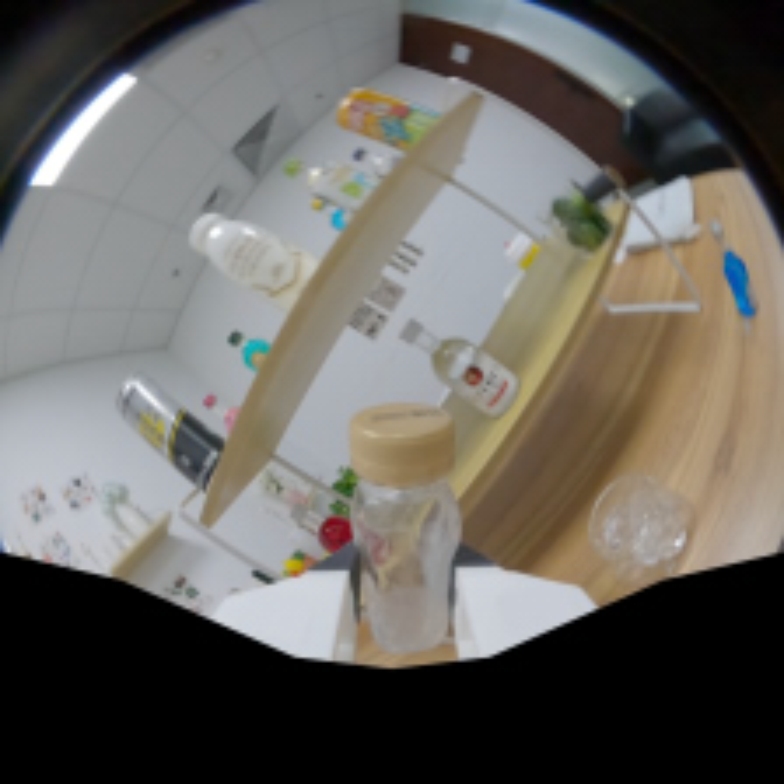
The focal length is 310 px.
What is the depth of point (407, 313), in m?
1.989
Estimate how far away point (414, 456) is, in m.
0.083
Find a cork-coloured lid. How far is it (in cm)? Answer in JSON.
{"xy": [393, 446], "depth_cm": 8.2}
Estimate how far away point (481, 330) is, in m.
2.011
